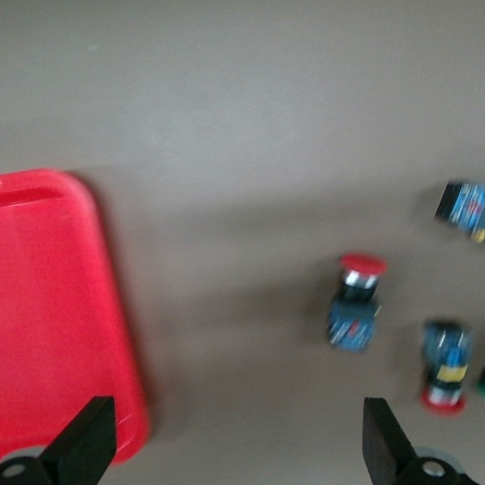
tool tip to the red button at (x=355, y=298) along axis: 7.7 inches
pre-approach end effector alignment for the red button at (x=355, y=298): Right 3.4 inches, then up 0.1 inches
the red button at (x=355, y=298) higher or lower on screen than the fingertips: Higher
